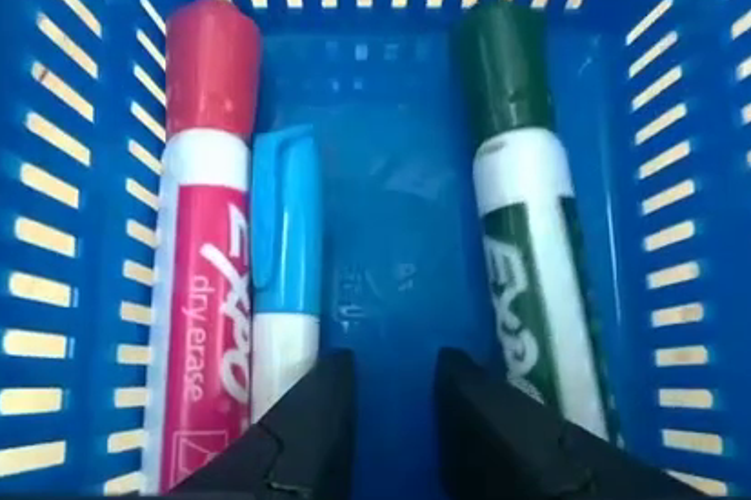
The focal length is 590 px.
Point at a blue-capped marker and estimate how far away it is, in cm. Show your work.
Position in the image: (286, 159)
Edges: (253, 274), (320, 274)
Size in the image = 320 - 253 = 67 px
Actual size ≈ 1.2 cm
Distance from the camera = focal length · actual size / size in the image = 590 · 1.2 / 67 = 10.6 cm
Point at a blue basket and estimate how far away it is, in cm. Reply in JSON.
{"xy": [737, 51], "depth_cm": 10.5}
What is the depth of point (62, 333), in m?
0.092
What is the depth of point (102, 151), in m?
0.102
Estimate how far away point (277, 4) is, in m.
0.133
